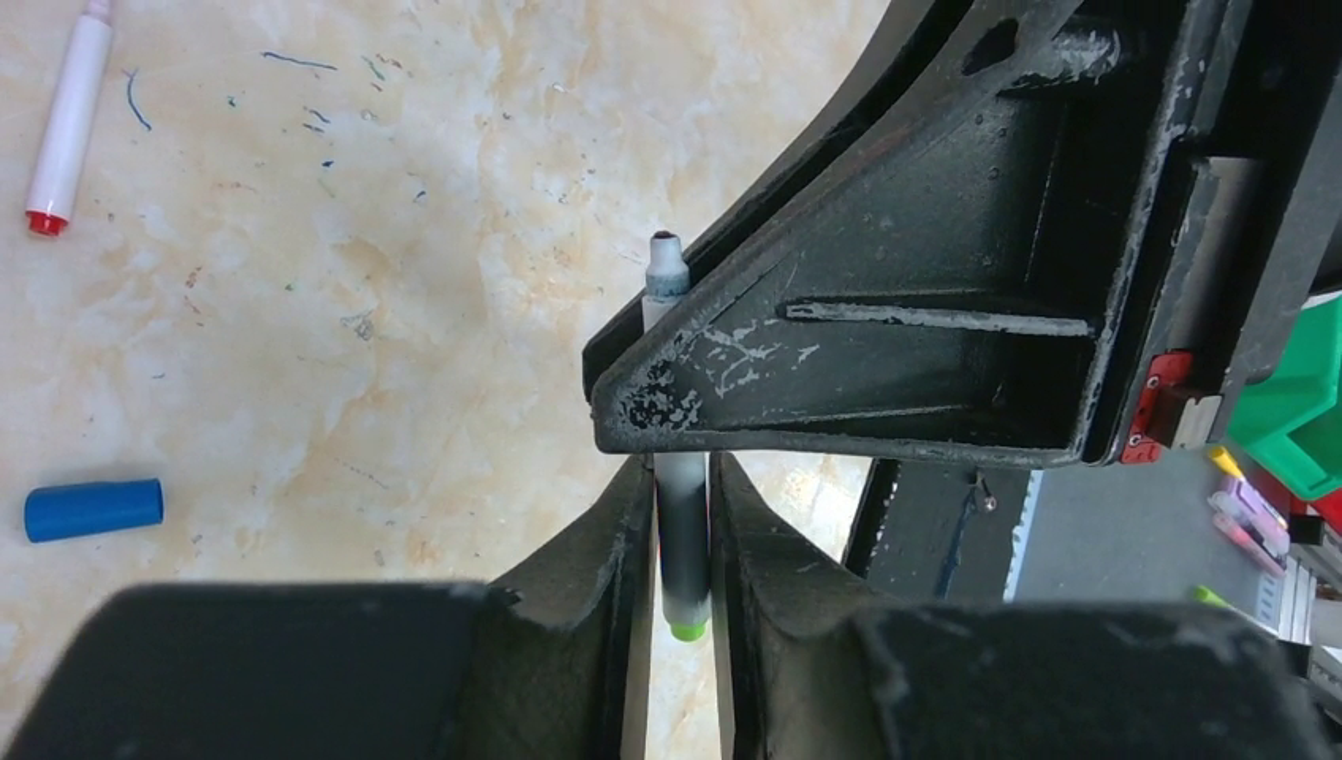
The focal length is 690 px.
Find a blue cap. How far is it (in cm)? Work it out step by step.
Pixel: (86, 507)
Endpoints: (89, 483), (96, 533)
Apparent size = √((96 − 89)² + (533 − 483)²) = 50 px
True size ≈ 1.5 cm
Depth = focal length × true size ÷ apparent size = 690 × 1.5 ÷ 50 = 20.7 cm
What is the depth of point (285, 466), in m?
0.242
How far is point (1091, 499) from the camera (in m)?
0.492
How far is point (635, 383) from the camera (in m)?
0.109
